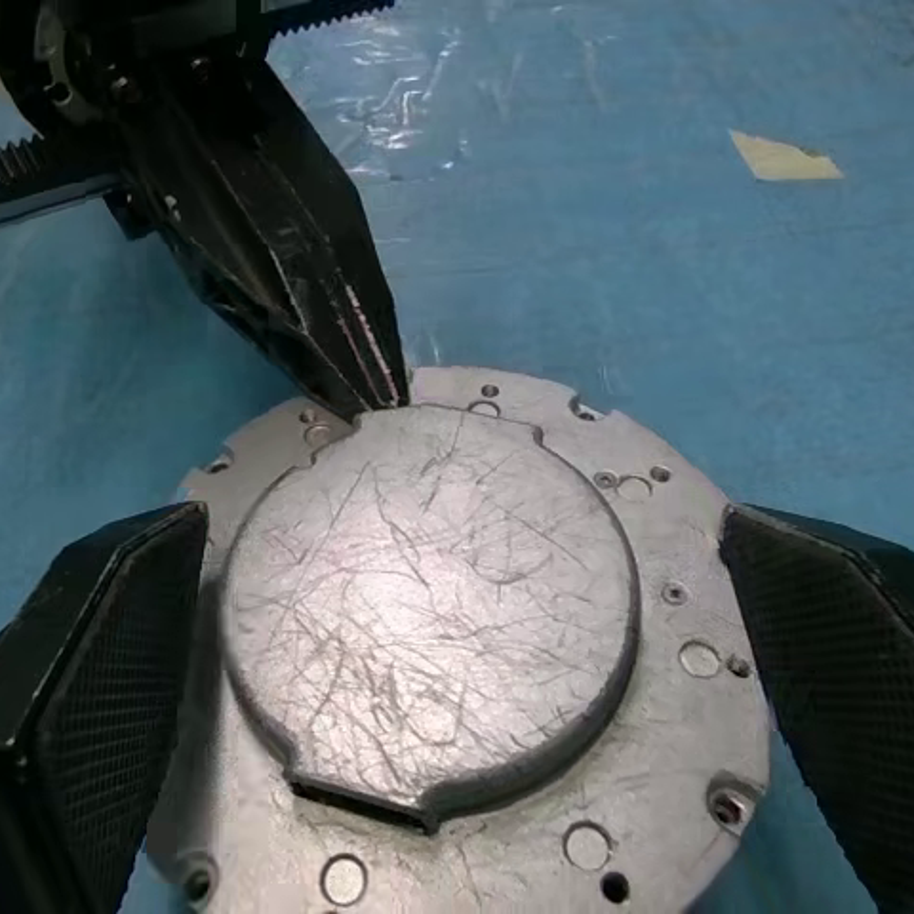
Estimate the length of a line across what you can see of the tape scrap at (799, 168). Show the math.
Actual size ≈ 3.0 cm
Edge pixels: (738, 152), (837, 178)
Size in pixels = √((837 - 738)² + (178 - 152)²) = 102 px
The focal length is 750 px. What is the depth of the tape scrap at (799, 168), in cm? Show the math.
Distance = focal length × actual size / size in pixels = 750 × 3.0 / 102 = 22.1 cm
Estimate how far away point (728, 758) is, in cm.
8.4
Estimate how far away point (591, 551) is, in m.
0.096
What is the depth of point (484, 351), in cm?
19.1
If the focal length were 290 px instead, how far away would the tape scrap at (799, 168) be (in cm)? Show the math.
Distance = focal length × actual size / size in pixels = 290 × 3.0 / 102 = 8.5 cm
